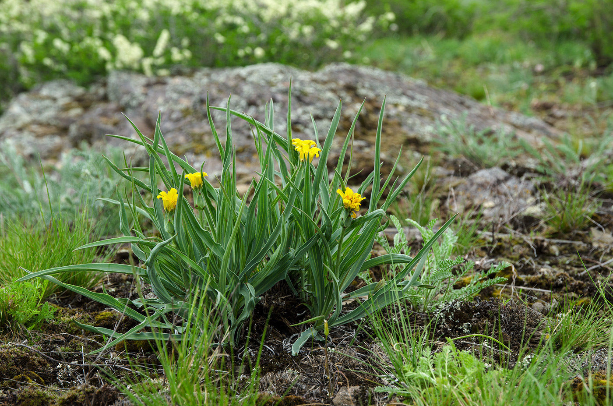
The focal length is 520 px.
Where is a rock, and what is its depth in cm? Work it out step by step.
Location: (493, 194)
Edges: (450, 194), (535, 192)
Apparent size = sqrt((535 - 450)**2 + (194 - 192)**2) = 85 px
True size ~ 12.9 cm
Depth = focal length * true size / apparent size = 520 * 12.9 / 85 = 78.9 cm
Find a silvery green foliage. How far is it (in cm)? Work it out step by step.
Location: (442, 268)
Edges: (378, 236), (480, 291)
Apparent size = sqrt((480 - 378)**2 + (291 - 236)**2) = 116 px
True size ~ 11.7 cm
Depth = focal length * true size / apparent size = 520 * 11.7 / 116 = 52.4 cm
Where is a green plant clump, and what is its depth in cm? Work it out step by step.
Location: (253, 235)
Edges: (23, 278), (449, 223)
Apparent size = sqrt((449 - 23)**2 + (278 - 223)**2) = 430 px
True size ~ 37.9 cm
Depth = focal length * true size / apparent size = 520 * 37.9 / 430 = 45.8 cm
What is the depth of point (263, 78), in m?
1.046
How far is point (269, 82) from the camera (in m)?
1.033
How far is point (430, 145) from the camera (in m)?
0.944
